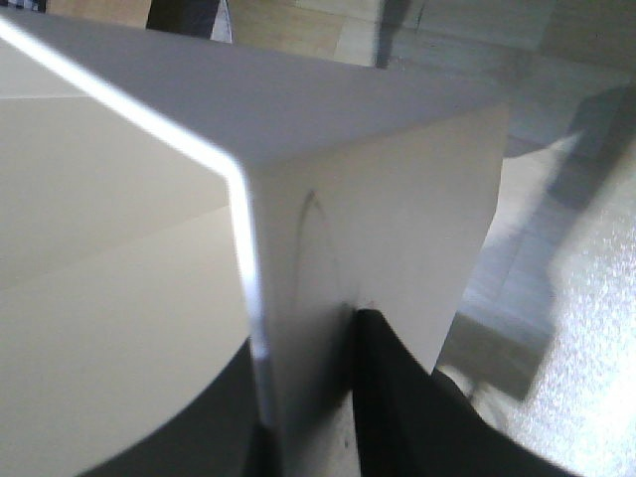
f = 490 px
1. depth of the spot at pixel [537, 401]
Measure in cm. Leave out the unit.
70.7
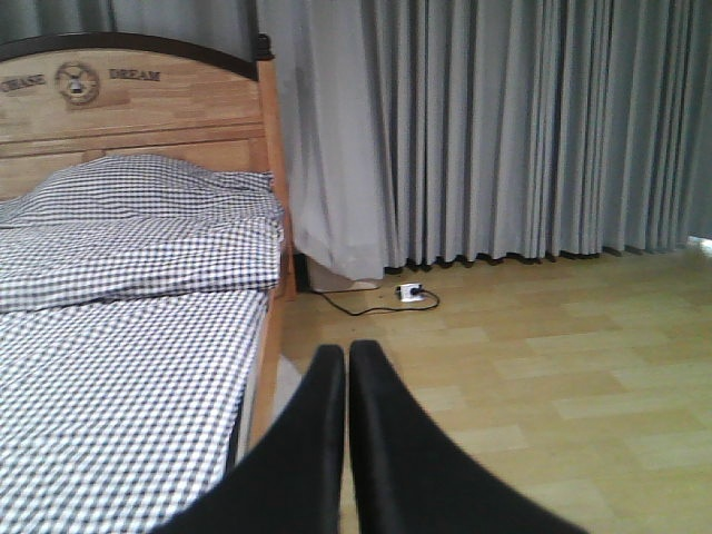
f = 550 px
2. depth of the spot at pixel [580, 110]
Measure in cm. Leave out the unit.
252.5
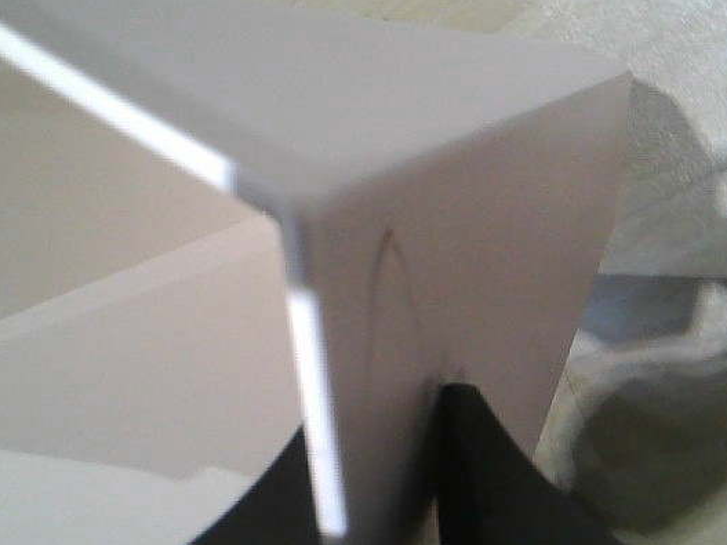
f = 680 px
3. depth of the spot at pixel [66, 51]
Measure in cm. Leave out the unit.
7.9
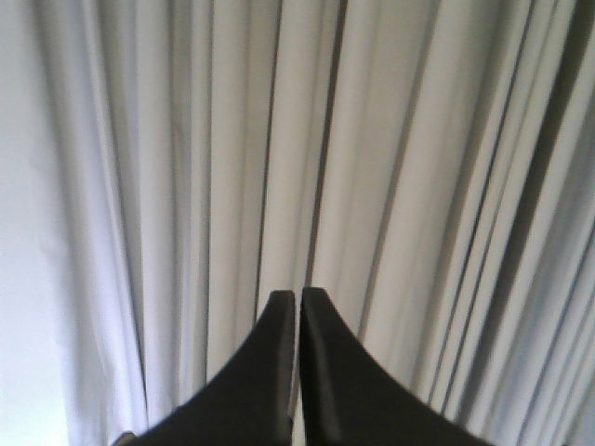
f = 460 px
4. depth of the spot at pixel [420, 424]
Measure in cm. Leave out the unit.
6.4
